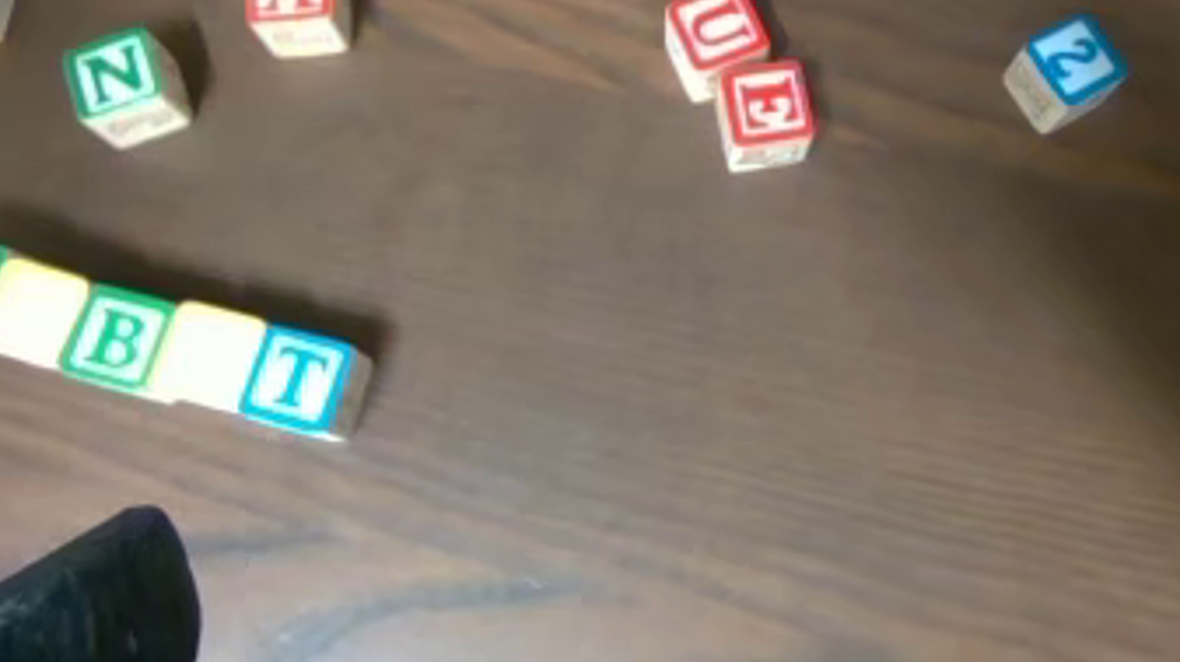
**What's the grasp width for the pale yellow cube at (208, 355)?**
1.2 in.

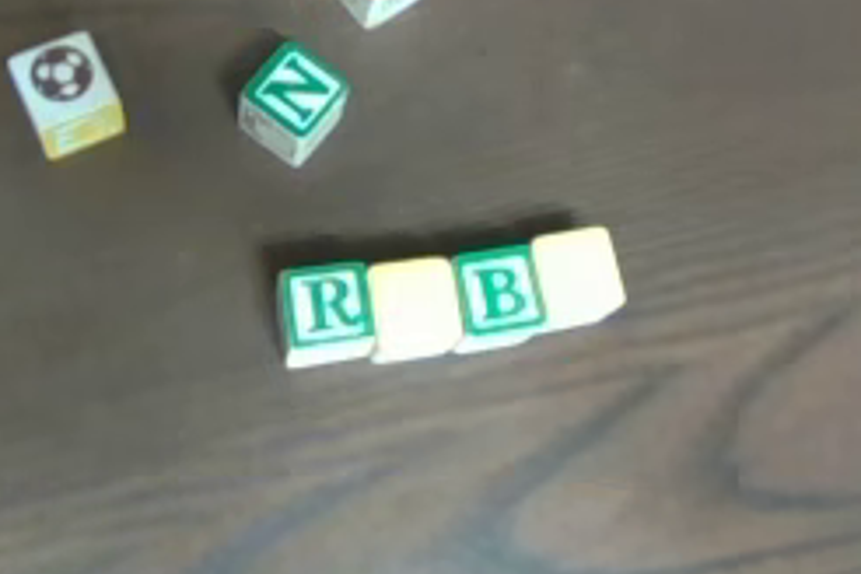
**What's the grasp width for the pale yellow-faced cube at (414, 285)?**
1.2 in.

